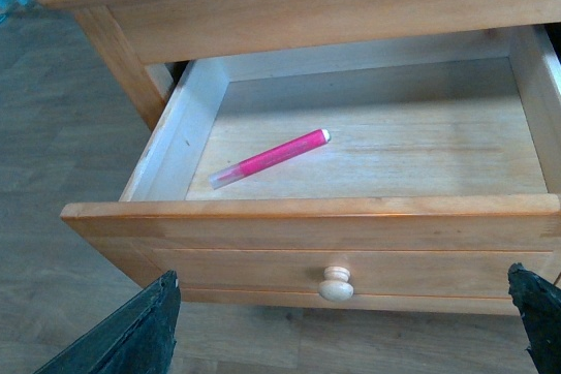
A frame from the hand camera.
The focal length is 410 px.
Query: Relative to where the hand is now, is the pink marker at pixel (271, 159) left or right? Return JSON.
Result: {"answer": "left"}
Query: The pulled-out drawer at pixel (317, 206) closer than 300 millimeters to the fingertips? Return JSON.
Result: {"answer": true}
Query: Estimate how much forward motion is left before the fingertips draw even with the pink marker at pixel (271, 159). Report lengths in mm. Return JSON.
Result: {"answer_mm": 304}
